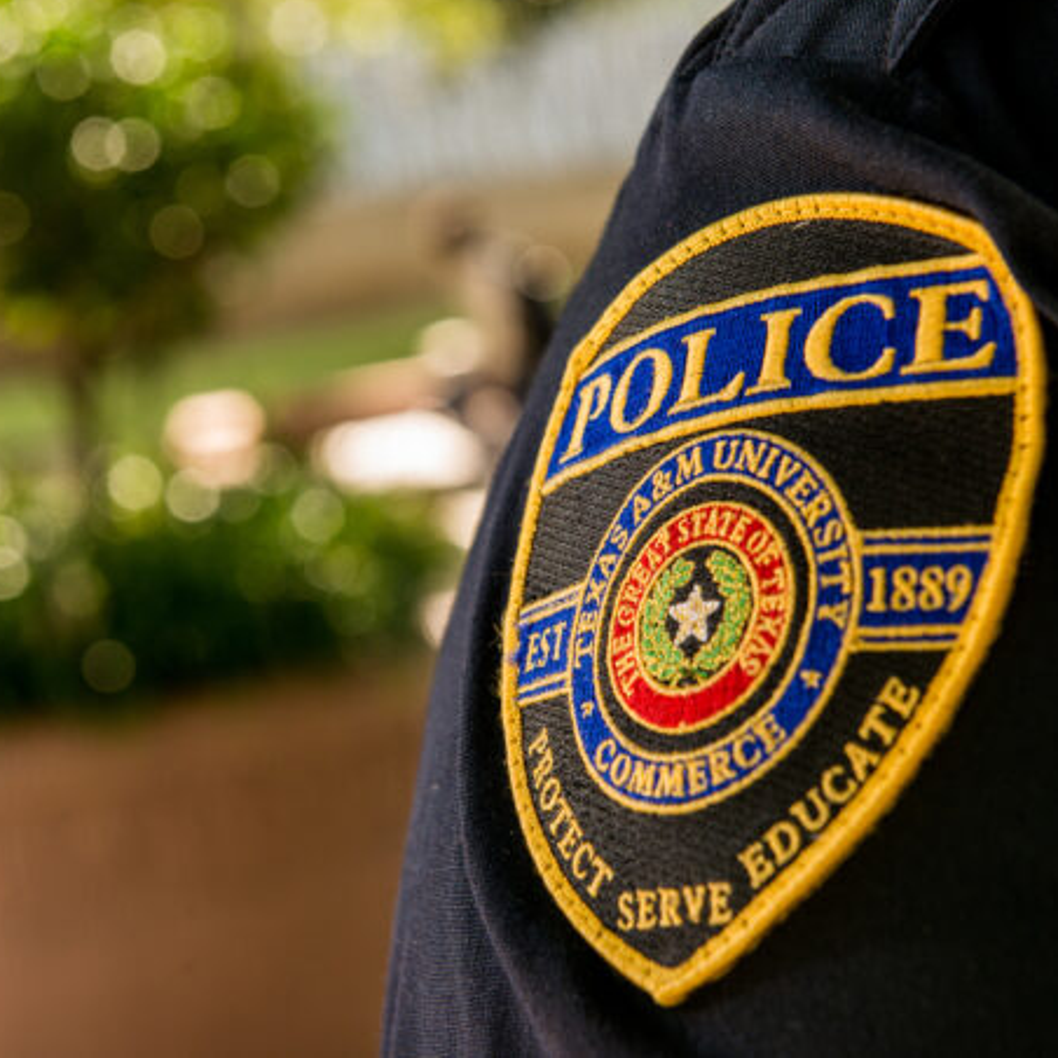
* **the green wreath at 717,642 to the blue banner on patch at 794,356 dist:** 4.2 cm
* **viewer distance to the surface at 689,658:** 38.7 cm
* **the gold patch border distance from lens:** 36.6 cm
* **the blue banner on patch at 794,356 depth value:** 39.1 cm
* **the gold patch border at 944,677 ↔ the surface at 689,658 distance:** 3.9 cm
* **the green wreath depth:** 38.4 cm
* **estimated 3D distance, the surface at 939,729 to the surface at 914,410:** 4.5 cm
